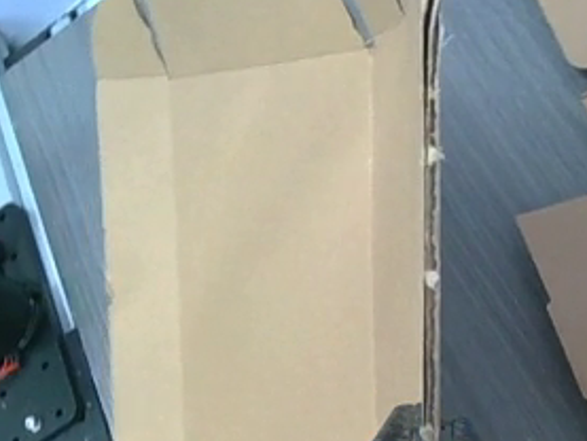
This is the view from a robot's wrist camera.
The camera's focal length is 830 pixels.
In this image, the depth of the point at <469, 367> is roughly 47.2 cm.
Straight-line distance, the point at <26, 223> to the point at <458, 204>: 34.9 cm.
The point at <463, 240> lies at roughly 50.6 cm from the camera.
The point at <64, 350> is at a depth of 62.2 cm.
As the crow flies, the point at <64, 350> to the point at <505, 234> is 32.7 cm.
From the viewpoint of this photo, the point at <94, 308> is 63.0 cm away.
Of the point at <505, 234> and the point at <26, 223>, the one sitting further away is the point at <26, 223>.
Looking through the camera, the point at <458, 204> is about 51.7 cm away.
